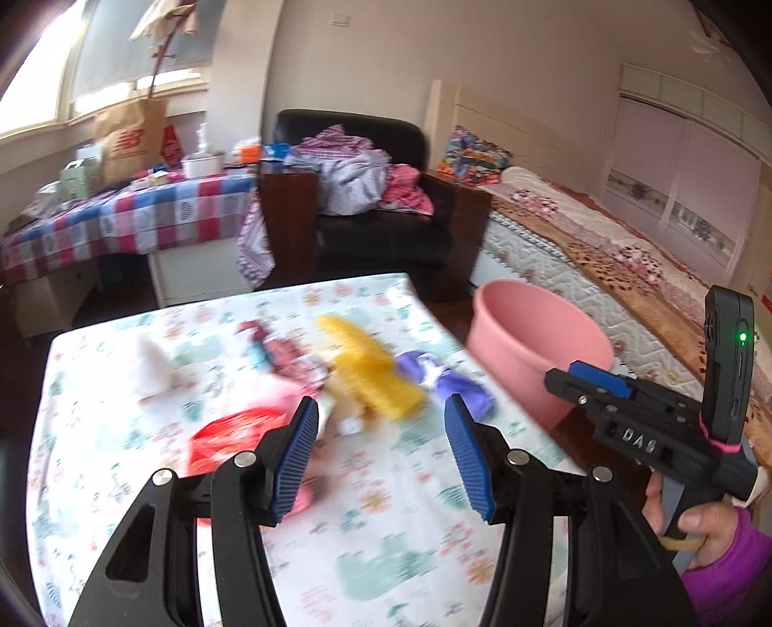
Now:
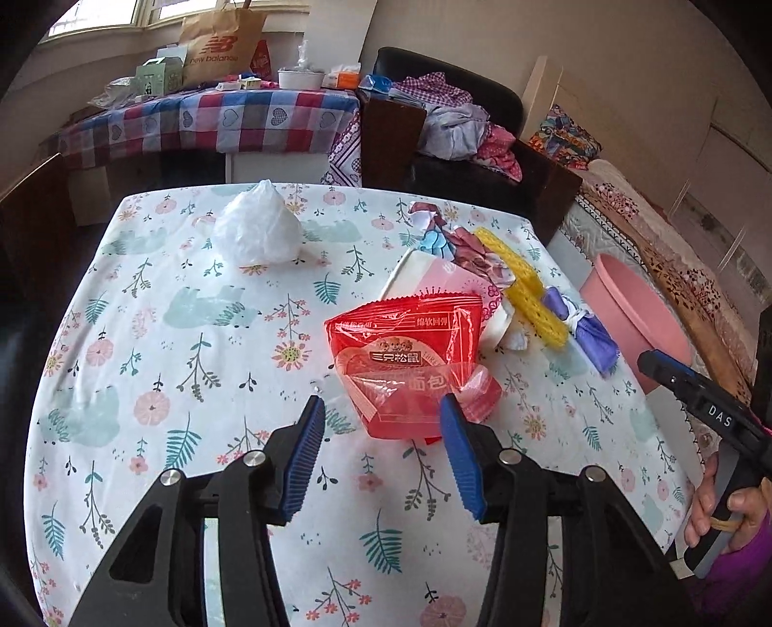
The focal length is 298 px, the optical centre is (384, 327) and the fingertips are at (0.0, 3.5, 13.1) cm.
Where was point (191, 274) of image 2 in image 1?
[106, 408]
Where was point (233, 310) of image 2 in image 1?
[133, 436]
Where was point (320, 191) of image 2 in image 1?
[193, 311]
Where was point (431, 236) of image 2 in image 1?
[251, 353]
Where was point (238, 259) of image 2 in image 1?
[131, 395]
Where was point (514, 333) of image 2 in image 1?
[344, 419]
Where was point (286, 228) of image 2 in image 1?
[155, 365]
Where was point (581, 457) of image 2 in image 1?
[436, 522]
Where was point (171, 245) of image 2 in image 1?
[91, 383]
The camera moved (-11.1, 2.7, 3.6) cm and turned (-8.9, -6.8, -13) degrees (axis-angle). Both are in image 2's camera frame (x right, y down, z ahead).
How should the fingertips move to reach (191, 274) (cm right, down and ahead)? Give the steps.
Same point in image 1: (106, 408)
Lens distortion: too large to triangulate
Estimated depth ≈ 18.5 cm
Right of the camera ≈ -14.3 cm
Down from the camera ≈ -4.0 cm
From the fingertips = (right, down, depth) − fingertips = (-14.3, -4.0, 18.5) − (0.0, 3.5, 13.1) = (-14.3, -7.5, 5.4) cm
Would closing now pinch that exact spot? no
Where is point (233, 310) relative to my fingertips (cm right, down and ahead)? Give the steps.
Same point in image 1: (133, 436)
Lens distortion: too large to triangulate
Estimated depth ≈ 17.6 cm
Right of the camera ≈ -9.8 cm
Down from the camera ≈ -1.1 cm
From the fingertips = (right, down, depth) − fingertips = (-9.8, -1.1, 17.6) − (0.0, 3.5, 13.1) = (-9.8, -4.6, 4.5) cm
Would closing now pinch that exact spot? no
